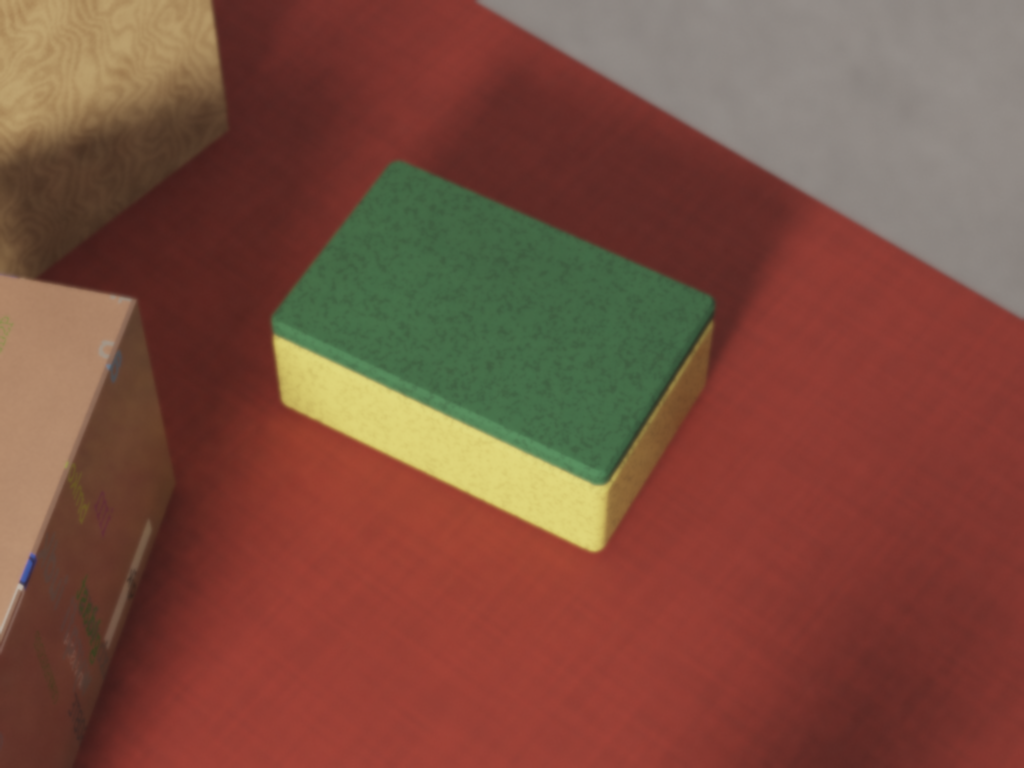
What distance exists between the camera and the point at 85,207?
22.74 inches

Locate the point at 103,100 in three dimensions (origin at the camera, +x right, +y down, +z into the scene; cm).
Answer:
(-9.9, -6.8, 55.8)

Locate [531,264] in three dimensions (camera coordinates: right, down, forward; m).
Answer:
(0.005, -0.028, 0.538)

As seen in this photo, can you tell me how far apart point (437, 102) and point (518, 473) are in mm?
133

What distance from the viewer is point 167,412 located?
1.822ft

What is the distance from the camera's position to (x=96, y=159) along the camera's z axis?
569mm

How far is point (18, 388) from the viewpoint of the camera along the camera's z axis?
470 mm

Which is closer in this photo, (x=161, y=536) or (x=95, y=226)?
(x=161, y=536)

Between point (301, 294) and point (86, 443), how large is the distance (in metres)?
0.082

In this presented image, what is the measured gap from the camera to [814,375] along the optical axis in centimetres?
56.3

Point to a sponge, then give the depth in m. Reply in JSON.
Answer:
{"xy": [494, 352], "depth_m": 0.524}

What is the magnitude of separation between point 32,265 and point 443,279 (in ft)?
0.363

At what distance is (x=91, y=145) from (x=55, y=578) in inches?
5.52

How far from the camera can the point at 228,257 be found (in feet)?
1.912

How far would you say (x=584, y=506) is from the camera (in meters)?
0.518

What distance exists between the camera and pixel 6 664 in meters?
0.443

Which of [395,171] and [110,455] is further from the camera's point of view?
[395,171]

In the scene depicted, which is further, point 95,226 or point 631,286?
point 95,226
